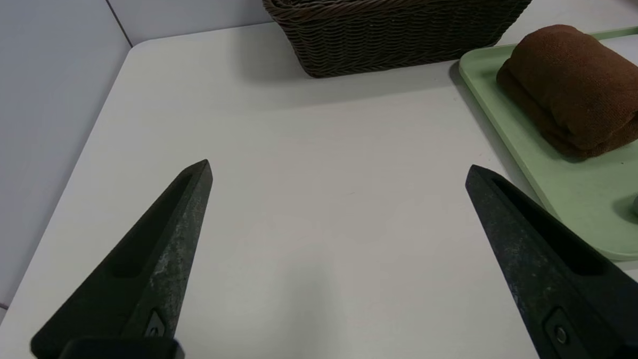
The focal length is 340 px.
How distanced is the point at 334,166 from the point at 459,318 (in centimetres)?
16.0

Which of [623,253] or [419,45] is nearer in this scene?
[623,253]

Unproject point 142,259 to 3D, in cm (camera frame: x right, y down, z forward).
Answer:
(-3.9, 1.8, 7.5)

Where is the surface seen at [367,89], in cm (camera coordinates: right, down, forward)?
(5.4, -10.1, 39.0)

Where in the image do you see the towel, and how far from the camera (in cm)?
(578,89), 28.7 cm

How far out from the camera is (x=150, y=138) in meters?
0.369

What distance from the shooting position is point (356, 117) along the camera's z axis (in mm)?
361

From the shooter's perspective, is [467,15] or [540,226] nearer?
[540,226]

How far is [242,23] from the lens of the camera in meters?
0.510

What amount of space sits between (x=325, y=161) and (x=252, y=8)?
11.98 inches

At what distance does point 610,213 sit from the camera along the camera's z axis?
0.881ft

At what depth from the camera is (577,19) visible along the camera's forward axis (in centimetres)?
45.0

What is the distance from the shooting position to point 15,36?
0.304m

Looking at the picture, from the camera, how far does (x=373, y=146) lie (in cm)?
33.4

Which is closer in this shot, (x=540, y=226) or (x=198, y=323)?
(x=540, y=226)

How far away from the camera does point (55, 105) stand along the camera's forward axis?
34.1cm

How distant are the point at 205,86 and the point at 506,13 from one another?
34.4 centimetres

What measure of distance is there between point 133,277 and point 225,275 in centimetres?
20.3
